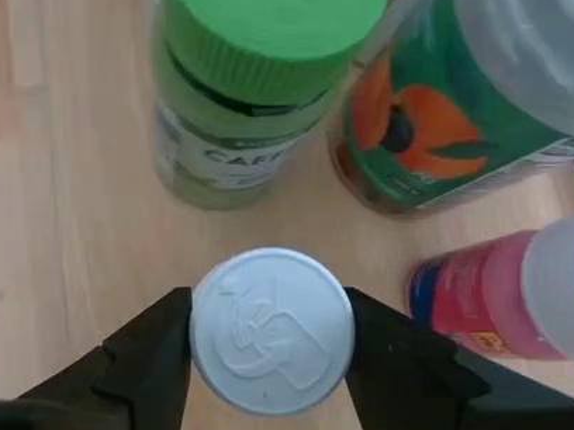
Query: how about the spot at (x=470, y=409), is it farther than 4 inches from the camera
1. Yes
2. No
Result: 2
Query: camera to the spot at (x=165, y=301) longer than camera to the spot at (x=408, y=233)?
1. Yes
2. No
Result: 2
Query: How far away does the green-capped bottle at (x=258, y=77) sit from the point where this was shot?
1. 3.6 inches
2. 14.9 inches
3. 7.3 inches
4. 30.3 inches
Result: 1
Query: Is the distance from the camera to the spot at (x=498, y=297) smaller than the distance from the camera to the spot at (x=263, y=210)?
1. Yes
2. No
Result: 1
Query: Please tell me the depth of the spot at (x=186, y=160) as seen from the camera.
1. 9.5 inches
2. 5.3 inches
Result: 2
